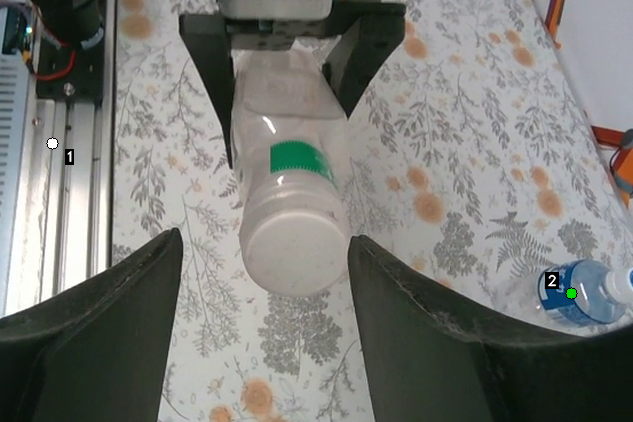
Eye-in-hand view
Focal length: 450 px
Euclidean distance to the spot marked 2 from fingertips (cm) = 42.1
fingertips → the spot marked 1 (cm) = 41.7
